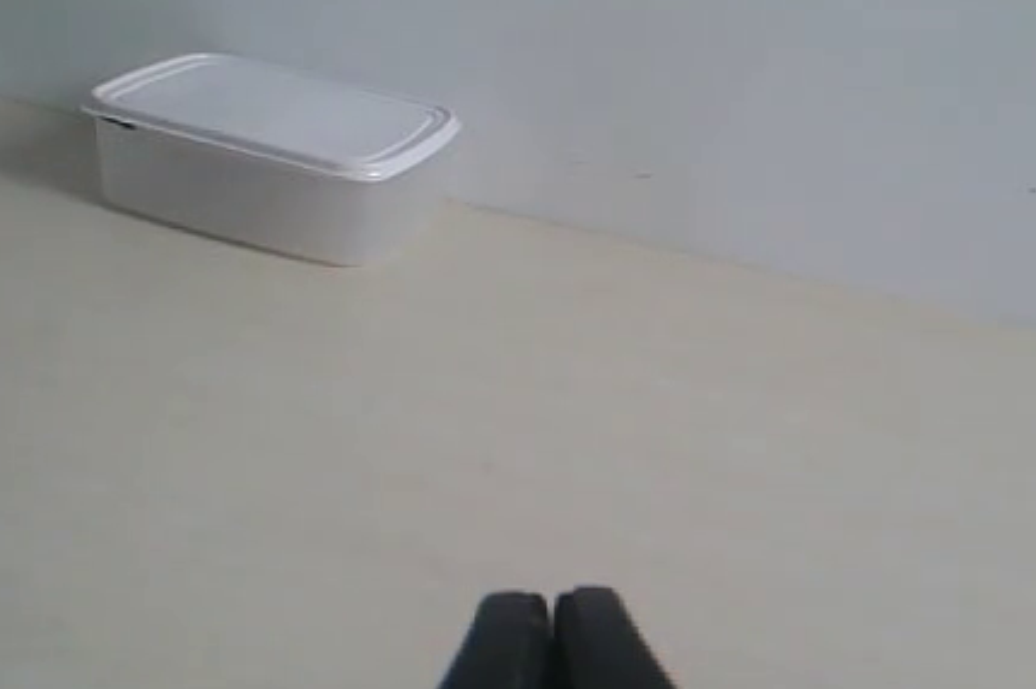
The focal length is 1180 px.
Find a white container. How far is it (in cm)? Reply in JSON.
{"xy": [227, 148], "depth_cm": 62.1}
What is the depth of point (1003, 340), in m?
0.675
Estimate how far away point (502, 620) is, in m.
0.109
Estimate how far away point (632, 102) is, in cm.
68.5
